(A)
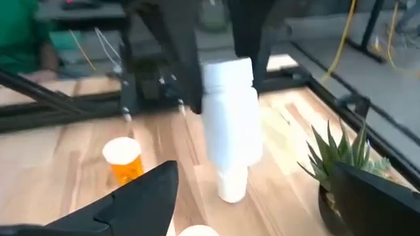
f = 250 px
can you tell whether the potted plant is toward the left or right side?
right
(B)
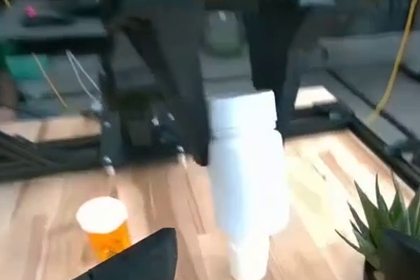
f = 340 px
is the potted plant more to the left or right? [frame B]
right
